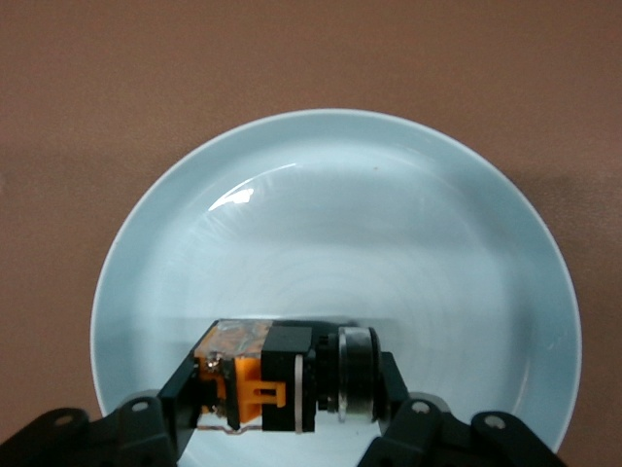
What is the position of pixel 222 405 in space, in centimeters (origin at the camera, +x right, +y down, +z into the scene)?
(-3.1, 5.7, 12.8)

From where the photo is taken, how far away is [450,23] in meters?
0.15

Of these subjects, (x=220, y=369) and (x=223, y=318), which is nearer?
(x=220, y=369)

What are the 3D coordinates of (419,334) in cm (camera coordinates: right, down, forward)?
(4.3, 4.0, 15.4)

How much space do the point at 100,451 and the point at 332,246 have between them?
3.91 inches

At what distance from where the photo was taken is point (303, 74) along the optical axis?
15.1 centimetres

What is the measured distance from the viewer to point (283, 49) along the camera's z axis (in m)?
0.15

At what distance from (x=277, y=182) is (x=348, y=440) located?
11.4cm

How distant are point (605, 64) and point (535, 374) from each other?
12.3 cm

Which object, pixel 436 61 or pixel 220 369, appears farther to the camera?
pixel 436 61

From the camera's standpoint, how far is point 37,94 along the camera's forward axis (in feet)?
0.51

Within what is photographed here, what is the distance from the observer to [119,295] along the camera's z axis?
14.9 cm

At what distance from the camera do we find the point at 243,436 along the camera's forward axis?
0.539 ft

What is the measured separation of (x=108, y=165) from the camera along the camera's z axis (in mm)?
158

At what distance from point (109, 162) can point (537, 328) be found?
18.6 centimetres

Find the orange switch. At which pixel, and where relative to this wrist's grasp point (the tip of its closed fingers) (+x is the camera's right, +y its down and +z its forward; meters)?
(250, 389), offset (-0.011, -0.011, -0.039)

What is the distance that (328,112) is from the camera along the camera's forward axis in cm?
13.3

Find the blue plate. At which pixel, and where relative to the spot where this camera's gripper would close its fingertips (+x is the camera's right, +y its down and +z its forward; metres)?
[330, 224], offset (0.017, -0.068, -0.013)
